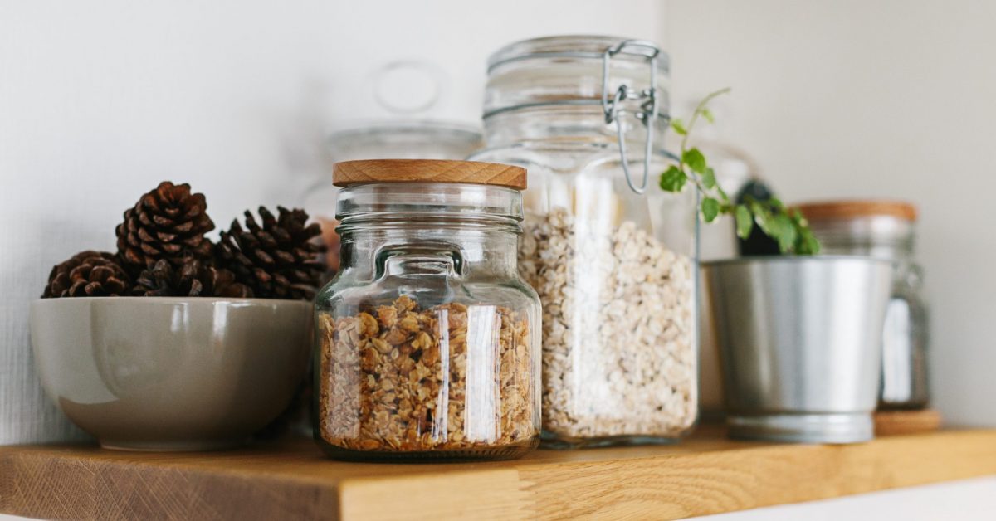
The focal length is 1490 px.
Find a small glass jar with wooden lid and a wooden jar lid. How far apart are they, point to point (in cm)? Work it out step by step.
Small glass jar with wooden lid: at (427, 318), depth ≈ 70.0 cm
Wooden jar lid: at (427, 172), depth ≈ 71.8 cm
Difference across the image ≈ 7.0 cm
Depth difference = 71.8 − 70.0 = 1.8 cm
Distance = √(difference across the image² + depth difference²) = √(7.0² + 1.8²) = 7.2 cm
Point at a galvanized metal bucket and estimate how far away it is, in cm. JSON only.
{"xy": [800, 343], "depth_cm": 87.7}
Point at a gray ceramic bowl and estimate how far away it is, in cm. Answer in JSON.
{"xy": [170, 367], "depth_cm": 73.9}
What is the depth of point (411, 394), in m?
0.694
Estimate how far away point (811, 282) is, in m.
0.875
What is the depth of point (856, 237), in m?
1.025
